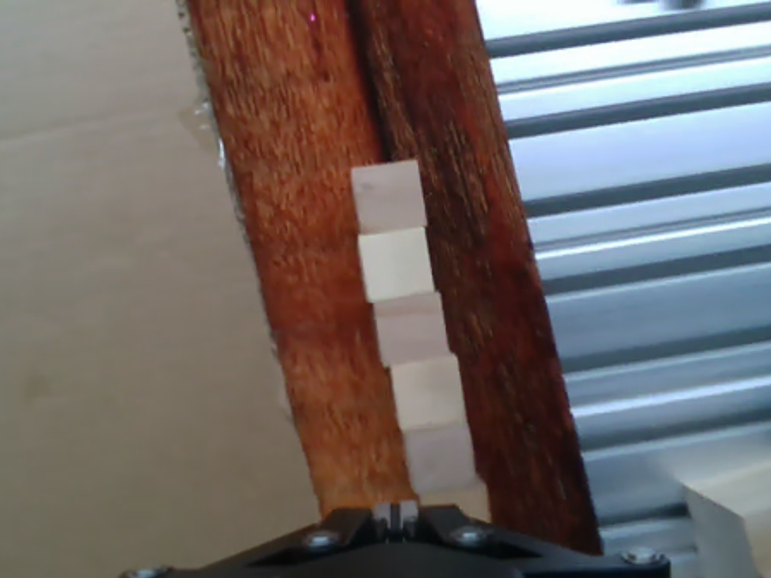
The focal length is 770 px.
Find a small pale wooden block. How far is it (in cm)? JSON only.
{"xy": [388, 186], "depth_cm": 34.1}
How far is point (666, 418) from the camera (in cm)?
38.4
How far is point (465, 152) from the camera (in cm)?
37.4
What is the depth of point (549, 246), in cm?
37.9
